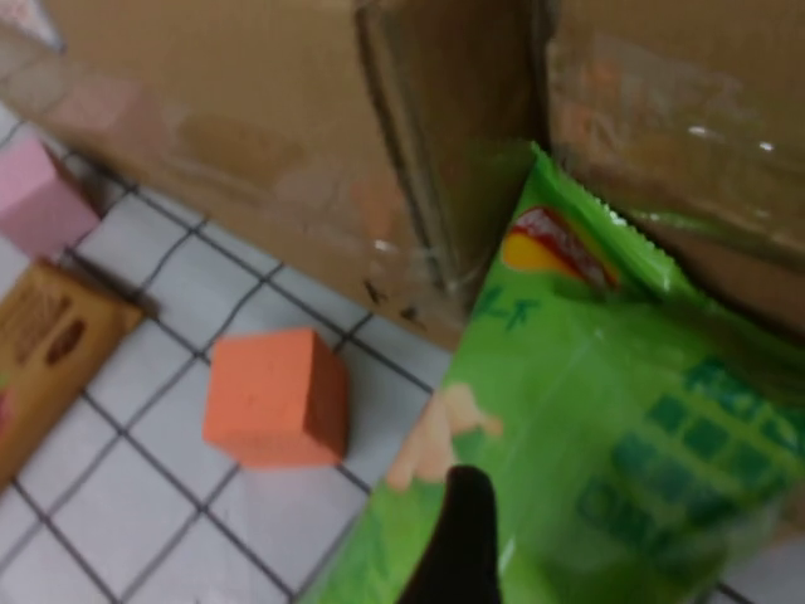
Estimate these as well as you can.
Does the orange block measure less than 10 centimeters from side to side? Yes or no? yes
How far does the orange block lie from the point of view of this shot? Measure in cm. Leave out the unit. 24.2
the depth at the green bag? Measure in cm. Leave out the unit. 16.7
